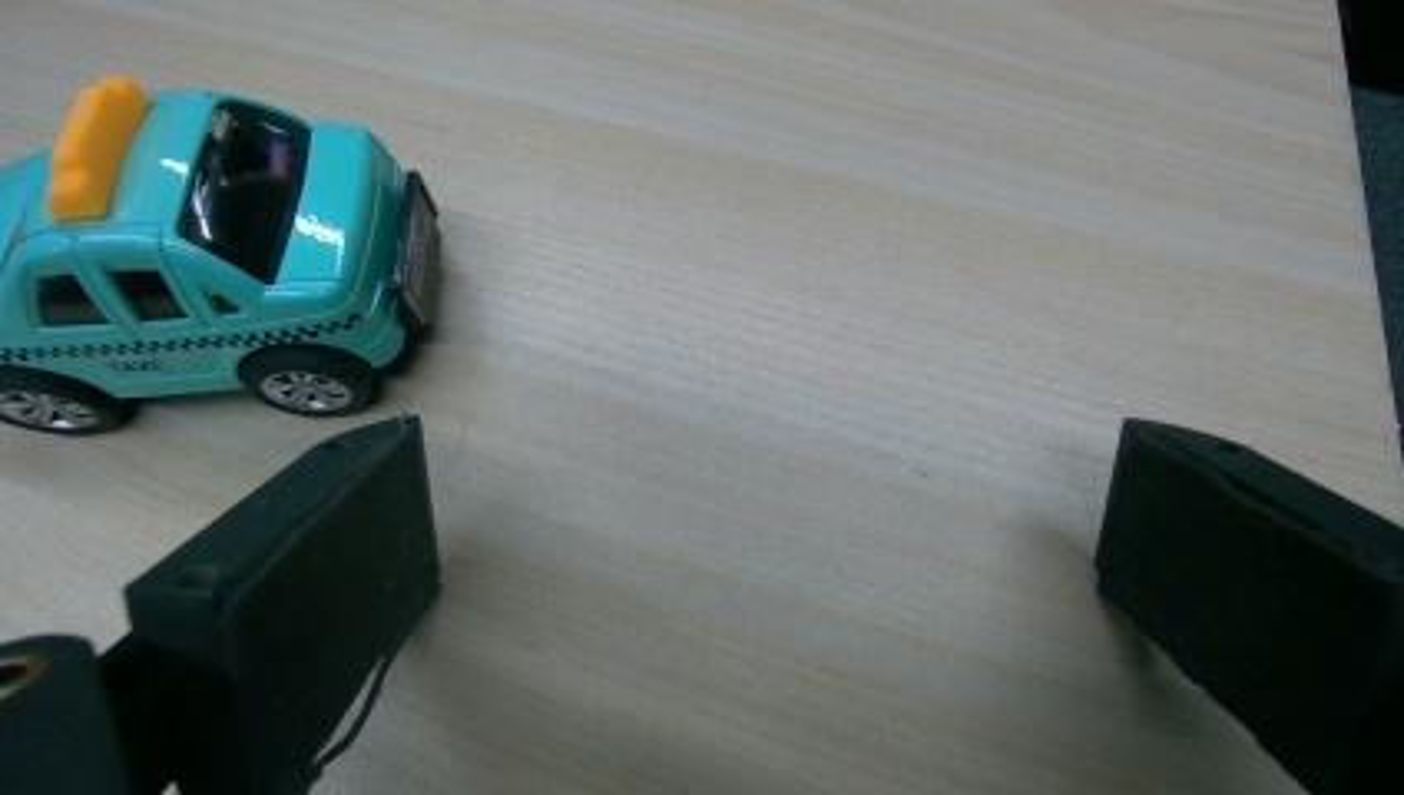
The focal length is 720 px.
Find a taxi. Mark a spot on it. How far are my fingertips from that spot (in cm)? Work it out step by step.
Where the fingertips would meet: at (757, 439), depth ≈ 11.2 cm
Taxi: at (200, 250), depth ≈ 8.4 cm
Ahead = object depth − fingertip depth = 8.4 − 11.2 = -2.8 cm
Right of the fingertips ≈ -6.8 cm
Down from the fingertips ≈ -2.4 cm
Total distance = √(ahead² + right² + down²) = √((-2.8)² + (-6.8)² + (-2.4)²) = 7.7 cm
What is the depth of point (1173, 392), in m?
0.110
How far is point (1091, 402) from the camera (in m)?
0.109
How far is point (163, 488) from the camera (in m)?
0.103
